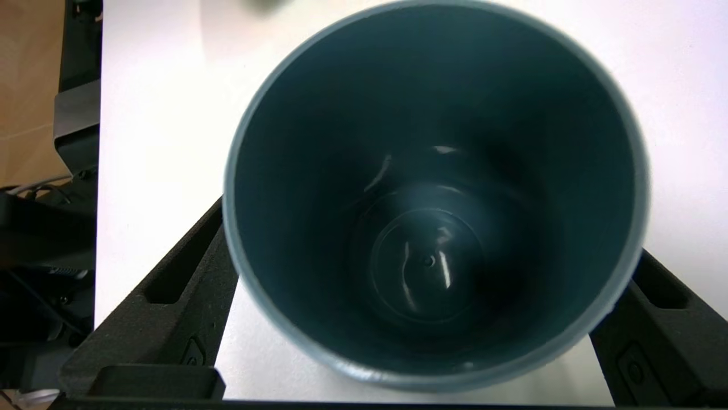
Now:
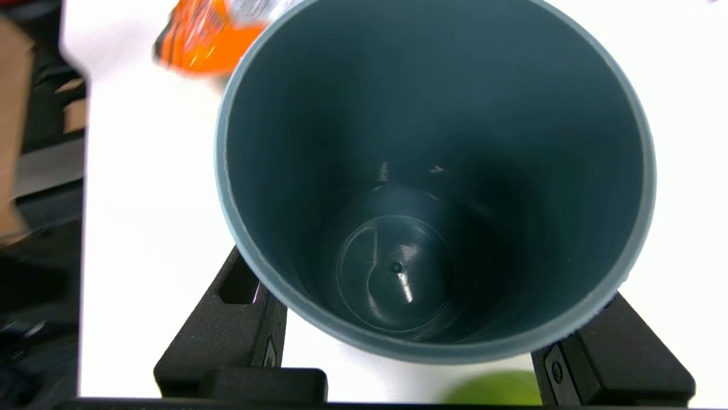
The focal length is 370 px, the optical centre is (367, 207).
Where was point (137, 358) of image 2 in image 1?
hidden
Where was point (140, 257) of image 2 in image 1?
[149, 211]
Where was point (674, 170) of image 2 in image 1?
out of view
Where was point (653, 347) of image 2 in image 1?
on the gripper
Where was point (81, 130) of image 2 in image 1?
hidden
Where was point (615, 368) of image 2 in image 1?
on the gripper
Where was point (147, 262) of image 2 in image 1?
[156, 219]
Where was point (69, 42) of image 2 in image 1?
out of view
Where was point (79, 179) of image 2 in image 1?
hidden
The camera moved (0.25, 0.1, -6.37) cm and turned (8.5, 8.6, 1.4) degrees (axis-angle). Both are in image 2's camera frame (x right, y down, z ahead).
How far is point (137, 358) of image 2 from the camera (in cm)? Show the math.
In image 1: hidden, so can't triangulate
Depth by eye ~ 21.2 cm
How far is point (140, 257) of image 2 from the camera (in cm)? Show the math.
In image 1: (149, 211)
Lens distortion: small
Without the rotation = (149, 211) rotated by (-8.5, -8.6, -1.4) degrees = (63, 277)
Parallax in x = 63 - 140 = -77 px
Pixels from centre = 63 - 367 = -304 px
Depth = (focal length * move right - pixels from centre * move ahead) / parallax = (370 * 0.25 - (-304) * (-6.37)) / (-77) = (92.5 - 1936.48) / (-77) = -1843.98 / (-77) = 23.9 cm
